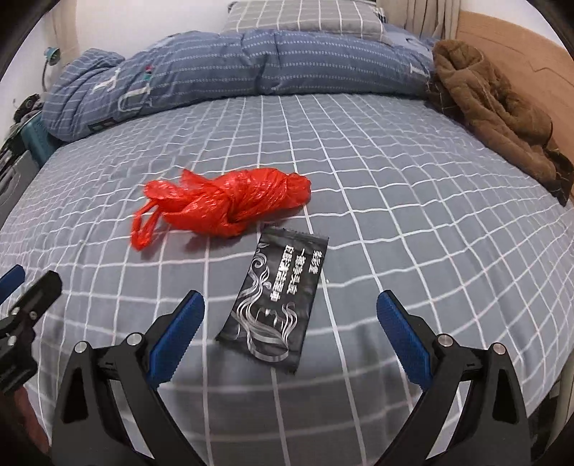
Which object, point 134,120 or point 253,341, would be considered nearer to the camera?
point 253,341

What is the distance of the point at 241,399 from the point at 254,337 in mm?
48

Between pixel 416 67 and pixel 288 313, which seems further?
pixel 416 67

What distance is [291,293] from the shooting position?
168 millimetres

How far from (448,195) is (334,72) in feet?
1.66

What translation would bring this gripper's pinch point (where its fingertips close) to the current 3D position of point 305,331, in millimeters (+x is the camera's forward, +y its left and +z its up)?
(20, -8, -35)

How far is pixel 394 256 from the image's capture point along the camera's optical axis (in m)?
0.20

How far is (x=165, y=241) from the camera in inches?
7.89

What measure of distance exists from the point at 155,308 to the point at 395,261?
22.3cm

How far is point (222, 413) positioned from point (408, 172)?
1.140ft

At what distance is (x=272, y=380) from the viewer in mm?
126

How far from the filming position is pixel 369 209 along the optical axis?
23.3 centimetres

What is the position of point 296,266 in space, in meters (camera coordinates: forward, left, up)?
(0.181, -0.003, -0.027)

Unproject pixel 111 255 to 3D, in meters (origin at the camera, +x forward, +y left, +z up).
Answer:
(0.190, 0.207, -0.025)

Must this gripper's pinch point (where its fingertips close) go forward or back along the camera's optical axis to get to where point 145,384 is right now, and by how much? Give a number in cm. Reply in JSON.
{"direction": "back", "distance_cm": 8.6}

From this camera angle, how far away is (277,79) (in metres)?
0.52

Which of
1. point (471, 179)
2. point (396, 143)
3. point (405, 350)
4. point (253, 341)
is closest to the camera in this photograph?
point (405, 350)

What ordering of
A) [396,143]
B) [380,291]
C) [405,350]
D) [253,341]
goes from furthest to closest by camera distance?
[396,143] > [380,291] > [253,341] > [405,350]

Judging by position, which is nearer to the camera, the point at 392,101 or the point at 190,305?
the point at 190,305

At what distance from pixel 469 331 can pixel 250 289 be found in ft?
0.67

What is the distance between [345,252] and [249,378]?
13.3 cm

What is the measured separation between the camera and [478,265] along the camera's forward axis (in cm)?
18.2

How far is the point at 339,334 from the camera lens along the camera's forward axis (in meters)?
0.15

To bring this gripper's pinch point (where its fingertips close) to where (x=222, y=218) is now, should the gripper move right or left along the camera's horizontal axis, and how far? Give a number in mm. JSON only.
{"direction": "left", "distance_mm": 58}

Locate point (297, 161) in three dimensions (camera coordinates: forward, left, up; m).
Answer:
(0.300, -0.008, 0.102)

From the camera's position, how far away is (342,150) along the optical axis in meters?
0.32

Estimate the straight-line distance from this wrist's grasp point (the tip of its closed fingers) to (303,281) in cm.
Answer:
4.5
